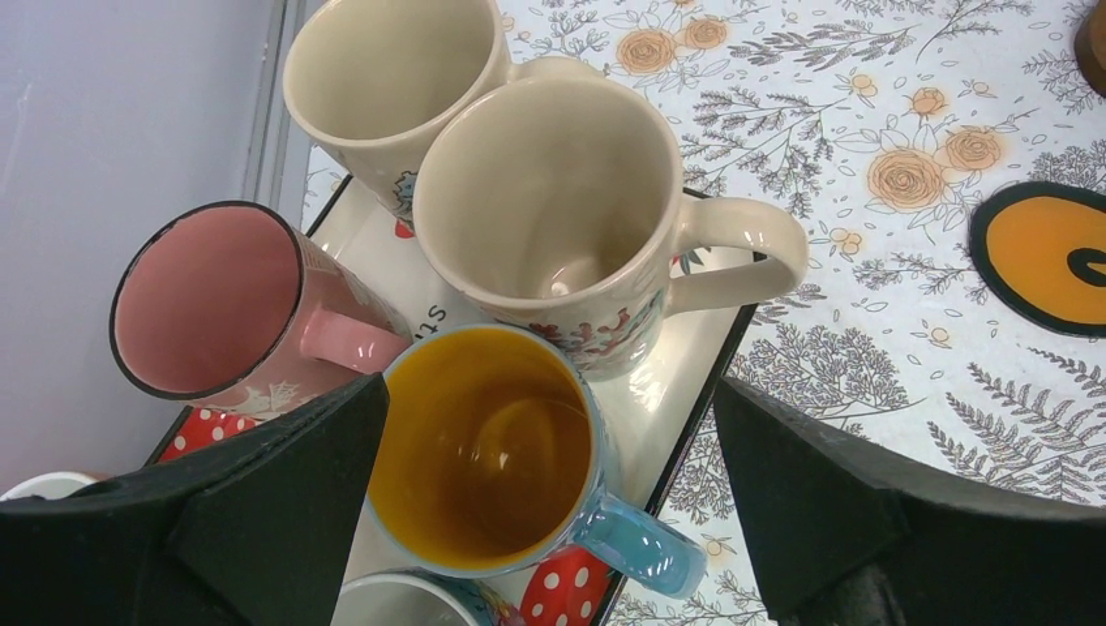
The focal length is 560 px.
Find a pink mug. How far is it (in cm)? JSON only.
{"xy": [251, 325], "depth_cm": 26.9}
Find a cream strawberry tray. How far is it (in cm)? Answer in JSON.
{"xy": [655, 401], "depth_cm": 29.3}
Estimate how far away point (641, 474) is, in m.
0.28
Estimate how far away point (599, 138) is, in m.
0.22
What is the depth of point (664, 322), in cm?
30.6
